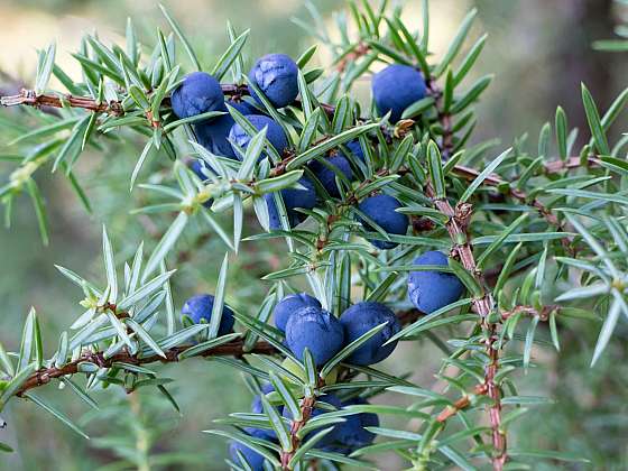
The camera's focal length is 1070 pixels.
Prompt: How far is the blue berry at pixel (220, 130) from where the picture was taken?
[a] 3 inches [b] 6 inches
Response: b

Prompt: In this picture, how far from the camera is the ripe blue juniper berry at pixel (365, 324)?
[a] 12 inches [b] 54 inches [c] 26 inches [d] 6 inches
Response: d

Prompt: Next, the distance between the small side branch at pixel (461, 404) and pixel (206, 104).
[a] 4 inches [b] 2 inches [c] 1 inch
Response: b

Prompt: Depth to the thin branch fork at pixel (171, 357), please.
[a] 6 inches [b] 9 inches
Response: a

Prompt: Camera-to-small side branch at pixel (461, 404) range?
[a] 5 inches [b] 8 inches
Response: a

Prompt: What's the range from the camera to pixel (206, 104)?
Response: 6 inches

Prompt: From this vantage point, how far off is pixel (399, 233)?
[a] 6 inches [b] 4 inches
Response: a

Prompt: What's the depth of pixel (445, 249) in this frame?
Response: 6 inches

